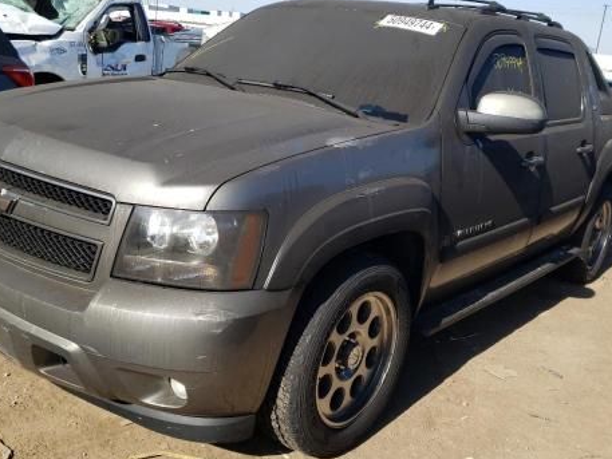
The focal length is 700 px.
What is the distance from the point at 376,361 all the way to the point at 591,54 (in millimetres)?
3317

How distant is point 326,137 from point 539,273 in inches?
87.8

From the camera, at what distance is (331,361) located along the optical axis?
110 inches

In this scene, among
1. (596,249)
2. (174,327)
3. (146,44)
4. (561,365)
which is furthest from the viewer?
(146,44)

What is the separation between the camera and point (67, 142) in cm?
247

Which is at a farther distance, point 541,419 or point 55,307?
point 541,419

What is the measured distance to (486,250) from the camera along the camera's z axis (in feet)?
11.8

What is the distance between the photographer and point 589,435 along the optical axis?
134 inches

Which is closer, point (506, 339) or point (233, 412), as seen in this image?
point (233, 412)

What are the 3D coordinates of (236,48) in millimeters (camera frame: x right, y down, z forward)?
(-392, -1016, 3933)

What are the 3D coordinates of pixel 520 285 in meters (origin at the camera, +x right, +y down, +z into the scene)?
(1.25, 0.33, 4.08)

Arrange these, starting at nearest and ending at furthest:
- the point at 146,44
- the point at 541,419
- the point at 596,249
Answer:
the point at 541,419 < the point at 596,249 < the point at 146,44

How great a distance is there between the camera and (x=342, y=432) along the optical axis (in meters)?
2.90

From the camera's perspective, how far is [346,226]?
100 inches

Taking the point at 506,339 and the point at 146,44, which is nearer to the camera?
the point at 506,339

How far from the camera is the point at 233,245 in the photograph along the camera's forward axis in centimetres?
224

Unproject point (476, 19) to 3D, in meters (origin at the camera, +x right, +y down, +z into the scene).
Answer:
(0.87, -1.07, 3.57)

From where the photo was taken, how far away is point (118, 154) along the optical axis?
2366 mm

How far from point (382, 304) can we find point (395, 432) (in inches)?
25.1

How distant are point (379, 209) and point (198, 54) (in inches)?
75.4

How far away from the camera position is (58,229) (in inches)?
93.3

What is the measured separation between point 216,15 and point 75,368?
59782 mm

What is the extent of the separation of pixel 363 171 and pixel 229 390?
0.96 metres
